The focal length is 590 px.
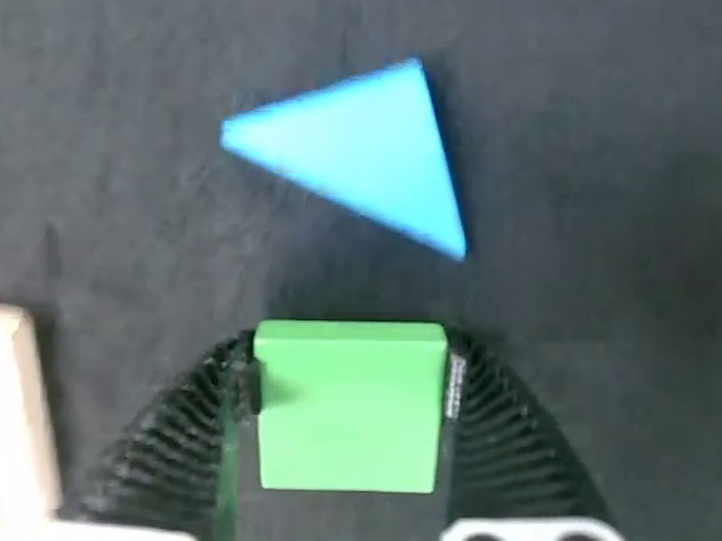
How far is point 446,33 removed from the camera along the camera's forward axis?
101mm

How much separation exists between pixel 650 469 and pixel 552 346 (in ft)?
0.149

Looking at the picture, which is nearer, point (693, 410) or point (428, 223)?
point (428, 223)

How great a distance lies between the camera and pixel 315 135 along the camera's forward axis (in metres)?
0.101

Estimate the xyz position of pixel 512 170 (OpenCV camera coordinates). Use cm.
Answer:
(2.8, -1.9, 11.2)

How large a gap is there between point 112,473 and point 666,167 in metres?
0.108

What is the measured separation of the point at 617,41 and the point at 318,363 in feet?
0.257

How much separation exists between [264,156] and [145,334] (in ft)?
0.174

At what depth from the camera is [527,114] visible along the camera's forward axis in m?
0.107

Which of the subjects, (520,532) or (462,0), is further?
(462,0)

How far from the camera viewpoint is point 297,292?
125 millimetres

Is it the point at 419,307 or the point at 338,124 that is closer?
the point at 338,124

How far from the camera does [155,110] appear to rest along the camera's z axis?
10.8 cm

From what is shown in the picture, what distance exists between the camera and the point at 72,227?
118 millimetres

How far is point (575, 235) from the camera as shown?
0.118 meters

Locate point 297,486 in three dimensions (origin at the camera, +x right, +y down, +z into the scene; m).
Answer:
(-0.014, 0.048, 0.132)

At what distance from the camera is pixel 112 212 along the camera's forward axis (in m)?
0.117

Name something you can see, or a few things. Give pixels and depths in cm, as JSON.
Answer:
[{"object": "blue triangle", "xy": [353, 154], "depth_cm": 10.2}, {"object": "green square", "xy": [349, 416], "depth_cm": 12.3}]
